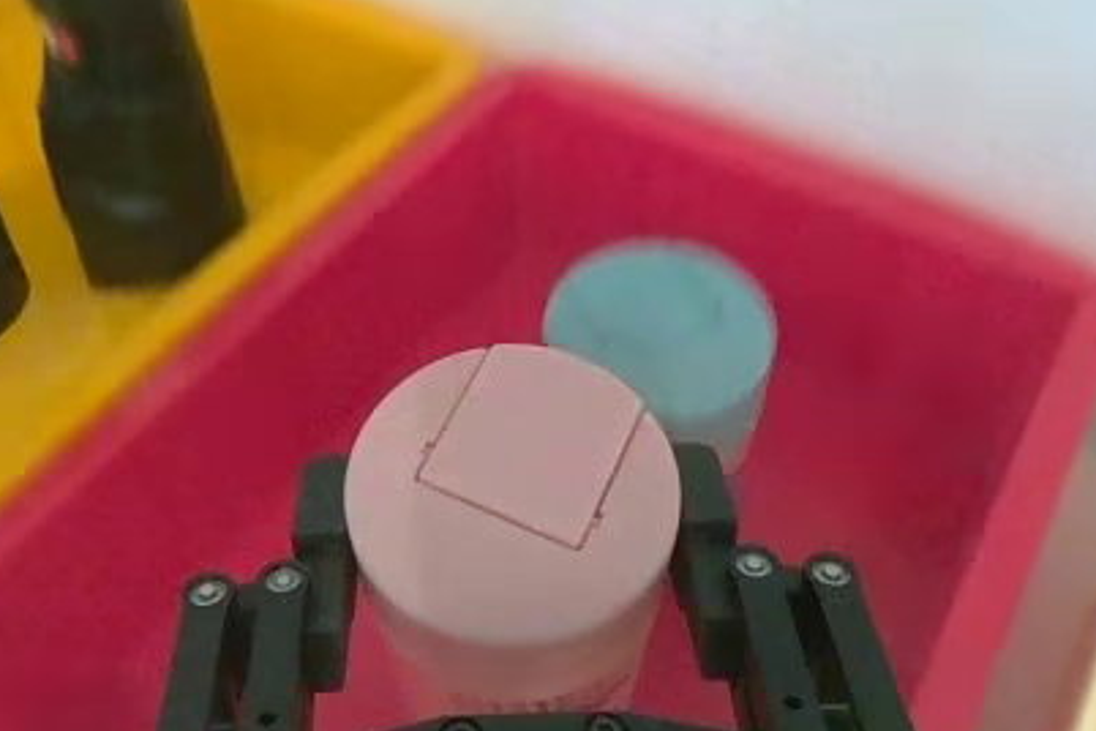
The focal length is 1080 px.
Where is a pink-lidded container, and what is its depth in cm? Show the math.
Pixel: (511, 475)
Endpoints: (353, 532), (677, 523)
Size in the image = √((677 − 353)² + (532 − 523)²) = 324 px
Real size ≈ 4.3 cm
Depth = focal length × real size / size in the image = 1080 × 4.3 / 324 = 14.3 cm
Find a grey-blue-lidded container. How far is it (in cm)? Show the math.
Pixel: (663, 312)
Endpoints: (583, 259), (763, 396)
Size in the image = √((763 − 583)² + (396 − 259)²) = 226 px
Real size ≈ 5.1 cm
Depth = focal length × real size / size in the image = 1080 × 5.1 / 226 = 24.4 cm
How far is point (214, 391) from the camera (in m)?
0.254
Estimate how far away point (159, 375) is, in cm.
24.8
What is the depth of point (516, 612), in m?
0.133
